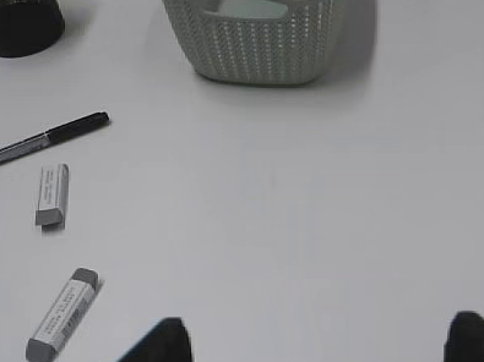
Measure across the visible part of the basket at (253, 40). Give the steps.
Real size ≈ 13.7 cm
Edges: (172, 26), (341, 26)
Apparent size = 341 - 172 = 169 px
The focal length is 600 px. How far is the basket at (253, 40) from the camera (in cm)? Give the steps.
Distance = focal length × real size / apparent size = 600 × 13.7 / 169 = 48.6 cm
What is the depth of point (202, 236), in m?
0.428
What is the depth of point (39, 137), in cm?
47.8
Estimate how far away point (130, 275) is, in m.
0.408
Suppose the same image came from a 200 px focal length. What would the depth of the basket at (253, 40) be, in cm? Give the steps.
Distance = focal length × real size / apparent size = 200 × 13.7 / 169 = 16.2 cm
